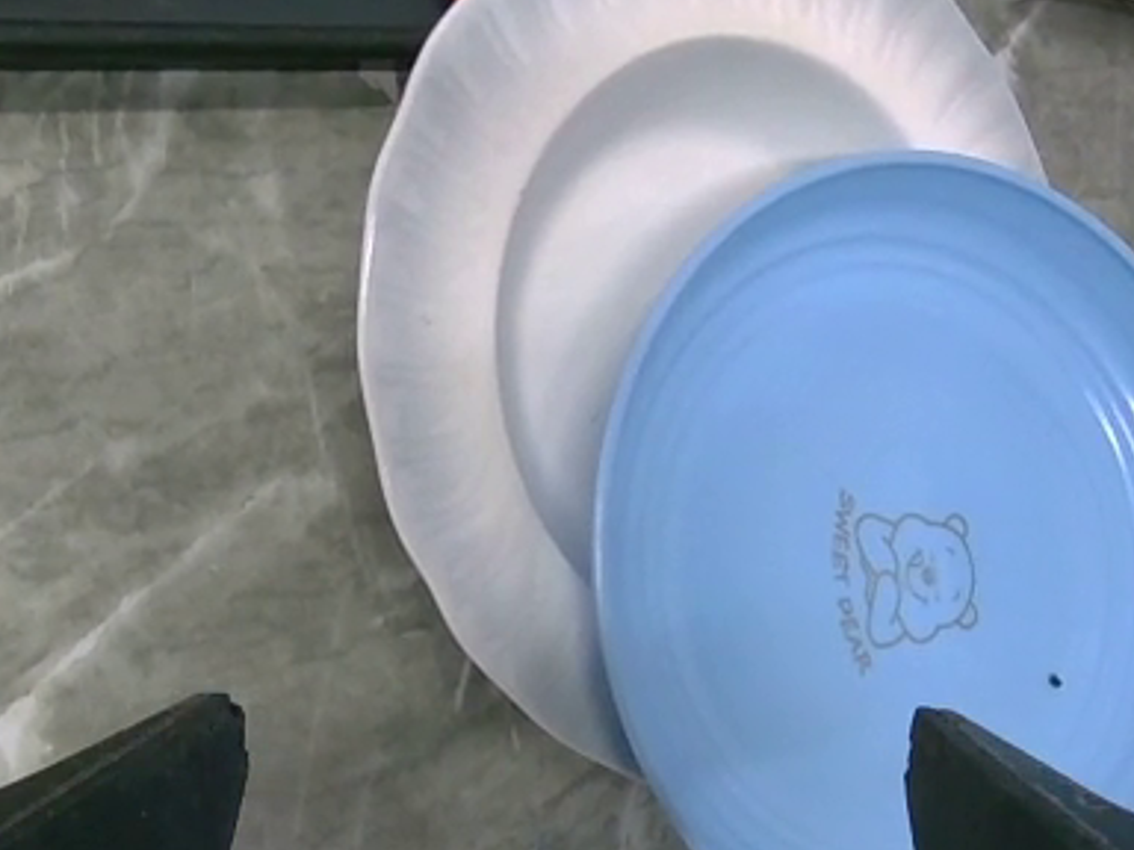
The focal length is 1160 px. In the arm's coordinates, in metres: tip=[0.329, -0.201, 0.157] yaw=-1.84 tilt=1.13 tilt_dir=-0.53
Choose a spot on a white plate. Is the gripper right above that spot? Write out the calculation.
White plate: pixel (686, 39)
Where the gripper would land: (310, 761)
Gap right in the image ~ 0.052 m
Gap up in the image ~ 0.157 m
Image right, in the arm's axes = (cos(yaw), sin(yaw)) = (cos(-1.84), sin(-1.84)) = (-0.266, -0.964)
Image up, in the arm's axes = (-sin(yaw), cos(yaw)) = (0.964, -0.266)
Move = gap right * image right + gap up * image up = 0.052 * (-0.266, -0.964) + 0.157 * (0.964, -0.266) = (0.138, -0.092) m
New position = tip + move = (0.329, -0.201) + (0.138, -0.092) = (0.467, -0.293) m
Length of the move = sqrt(0.138**2 + (-0.092)**2) = 0.166 m
Lined up (within 0.02 m)? 0.166 >= 0.02, so no
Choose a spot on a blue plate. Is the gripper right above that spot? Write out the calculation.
Blue plate: pixel (928, 458)
Where the gripper would land: (310, 761)
Gap right in the image ~ 0.138 m
Gap up in the image ~ 0.080 m
Image right, in the arm's axes = (cos(yaw), sin(yaw)) = (cos(-1.84), sin(-1.84)) = (-0.266, -0.964)
Image up, in the arm's axes = (-sin(yaw), cos(yaw)) = (0.964, -0.266)
Move = gap right * image right + gap up * image up = 0.138 * (-0.266, -0.964) + 0.080 * (0.964, -0.266) = (0.040, -0.154) m
New position = tip + move = (0.329, -0.201) + (0.040, -0.154) = (0.369, -0.355) m
Length of the move = sqrt(0.040**2 + (-0.154)**2) = 0.159 m
Lined up (within 0.02 m)? 0.159 >= 0.02, so no
